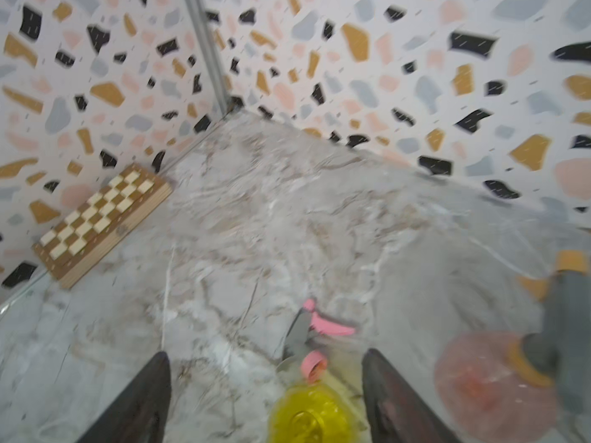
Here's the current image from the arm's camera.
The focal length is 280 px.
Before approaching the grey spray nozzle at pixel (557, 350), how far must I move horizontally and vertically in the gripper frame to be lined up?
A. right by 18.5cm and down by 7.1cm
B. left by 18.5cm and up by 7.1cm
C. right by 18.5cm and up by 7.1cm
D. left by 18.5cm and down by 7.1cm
A. right by 18.5cm and down by 7.1cm

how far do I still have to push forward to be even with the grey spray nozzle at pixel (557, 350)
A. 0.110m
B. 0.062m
B. 0.062m

